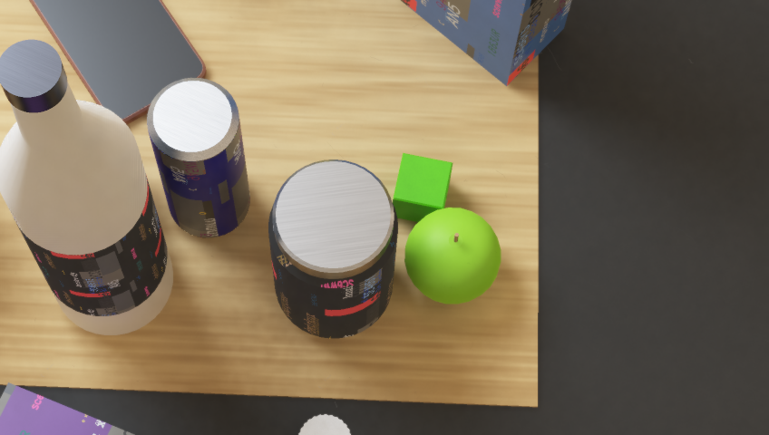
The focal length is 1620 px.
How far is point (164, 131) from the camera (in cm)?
92.3
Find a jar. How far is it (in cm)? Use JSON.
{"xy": [333, 248], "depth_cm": 90.9}
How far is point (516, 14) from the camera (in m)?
1.00
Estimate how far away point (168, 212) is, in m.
1.05
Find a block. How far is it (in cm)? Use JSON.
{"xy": [421, 187], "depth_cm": 102.4}
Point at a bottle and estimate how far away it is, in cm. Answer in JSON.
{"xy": [81, 198], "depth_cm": 83.0}
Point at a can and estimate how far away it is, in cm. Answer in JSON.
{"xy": [199, 156], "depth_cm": 92.0}
